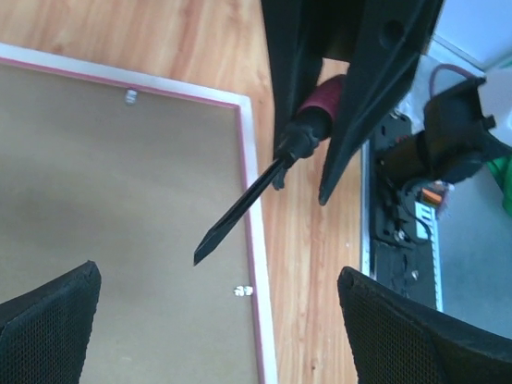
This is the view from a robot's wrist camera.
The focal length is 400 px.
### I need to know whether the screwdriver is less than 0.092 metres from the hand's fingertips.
yes

